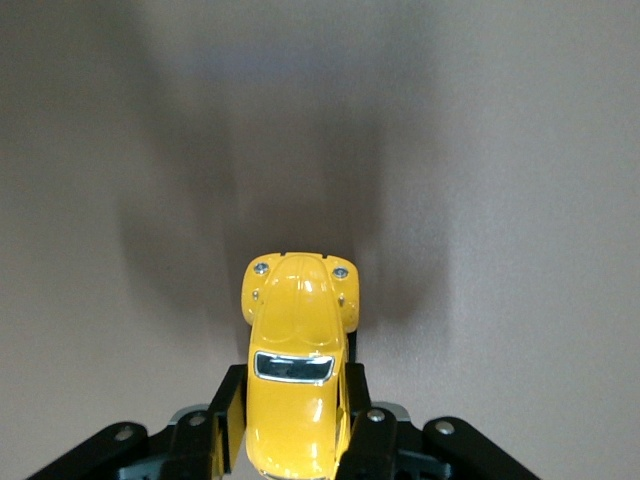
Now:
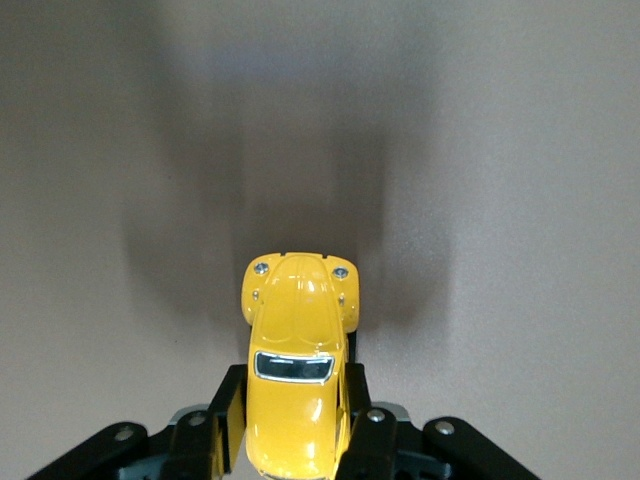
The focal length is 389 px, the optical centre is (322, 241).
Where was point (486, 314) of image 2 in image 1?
[477, 386]
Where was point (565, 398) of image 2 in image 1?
[560, 461]
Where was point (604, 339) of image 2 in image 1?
[594, 405]
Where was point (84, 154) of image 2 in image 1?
[86, 255]
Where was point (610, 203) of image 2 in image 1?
[590, 279]
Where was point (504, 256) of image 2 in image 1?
[491, 332]
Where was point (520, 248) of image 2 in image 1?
[506, 324]
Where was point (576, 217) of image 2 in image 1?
[558, 294]
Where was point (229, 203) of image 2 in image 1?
[225, 294]
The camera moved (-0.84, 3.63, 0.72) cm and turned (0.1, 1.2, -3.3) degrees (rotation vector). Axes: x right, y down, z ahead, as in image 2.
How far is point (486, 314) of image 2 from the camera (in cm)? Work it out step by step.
In image 1: (477, 386)
Lens distortion: small
Corrected for the turn = (477, 386) rotated by (-0.1, -1.2, 3.3) degrees = (459, 394)
Disparity in y = 394 - 314 = 80 px
Pixels from centre = 394 - 241 = 153 px
Depth = (focal length * move down - pixels from centre * move ahead) / disparity = (389 * 3.63 - 153 * 0.72) / 80 = (1412.07 - 110.16) / 80 = 1301.91 / 80 = 16.3 cm
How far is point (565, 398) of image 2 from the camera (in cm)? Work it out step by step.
In image 1: (560, 461)
Lens distortion: small
Corrected for the turn = (560, 461) rotated by (-0.1, -1.2, 3.3) degrees = (536, 472)
Disparity in y = 472 - 398 = 74 px
Pixels from centre = 472 - 241 = 231 px
Depth = (focal length * move down - pixels from centre * move ahead) / disparity = (389 * 3.63 - 231 * 0.72) / 74 = (1412.07 - 166.32) / 74 = 1245.75 / 74 = 16.8 cm
